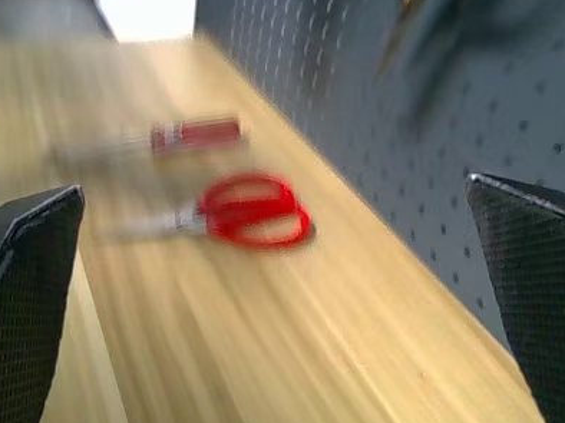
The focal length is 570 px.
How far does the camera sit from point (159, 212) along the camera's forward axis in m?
0.451

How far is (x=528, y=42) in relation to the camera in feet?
1.010

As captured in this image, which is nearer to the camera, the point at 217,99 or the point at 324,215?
the point at 324,215

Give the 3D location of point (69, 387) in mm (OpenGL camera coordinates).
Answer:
(-121, -100, -318)

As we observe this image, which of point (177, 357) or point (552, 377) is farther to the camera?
point (177, 357)

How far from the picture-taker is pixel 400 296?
1.348 feet

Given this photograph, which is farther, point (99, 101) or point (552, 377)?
point (99, 101)

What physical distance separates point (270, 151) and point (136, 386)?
0.898 feet

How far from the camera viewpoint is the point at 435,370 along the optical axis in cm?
36.4

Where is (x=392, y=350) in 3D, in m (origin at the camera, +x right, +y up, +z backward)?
(0.068, -0.087, -0.373)

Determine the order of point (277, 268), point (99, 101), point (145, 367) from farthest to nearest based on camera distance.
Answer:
point (99, 101)
point (277, 268)
point (145, 367)

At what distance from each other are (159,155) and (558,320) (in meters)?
0.464

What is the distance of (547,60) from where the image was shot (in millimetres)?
302

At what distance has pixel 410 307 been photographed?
404mm

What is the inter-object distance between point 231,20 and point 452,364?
531 millimetres

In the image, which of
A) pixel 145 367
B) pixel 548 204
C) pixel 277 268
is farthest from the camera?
pixel 277 268

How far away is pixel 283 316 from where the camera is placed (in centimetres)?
38.4

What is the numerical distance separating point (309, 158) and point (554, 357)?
0.452m

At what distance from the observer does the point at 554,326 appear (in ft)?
0.274

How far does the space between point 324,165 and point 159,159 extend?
5.94 inches

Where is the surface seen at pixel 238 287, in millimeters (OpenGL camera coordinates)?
(-31, -52, -400)

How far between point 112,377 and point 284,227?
0.603ft

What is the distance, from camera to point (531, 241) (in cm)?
8.8
